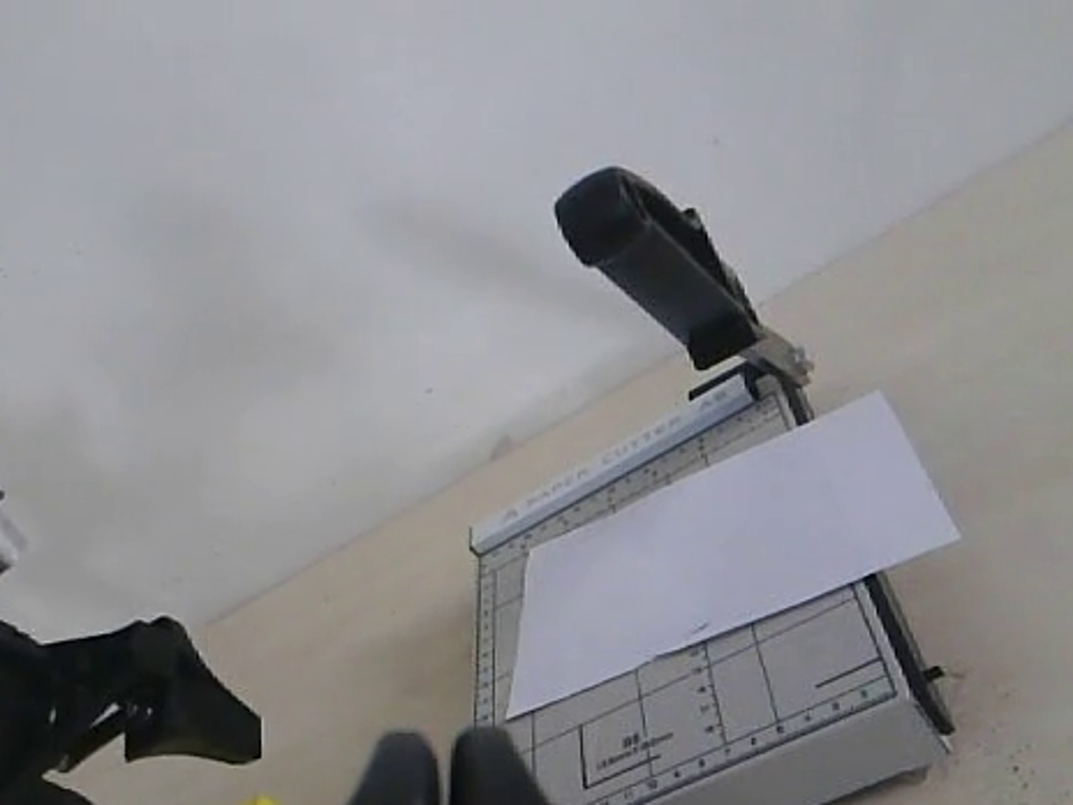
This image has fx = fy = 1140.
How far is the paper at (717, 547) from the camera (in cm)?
48.7
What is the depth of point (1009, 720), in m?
0.385
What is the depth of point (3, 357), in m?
0.725
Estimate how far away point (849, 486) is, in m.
0.453
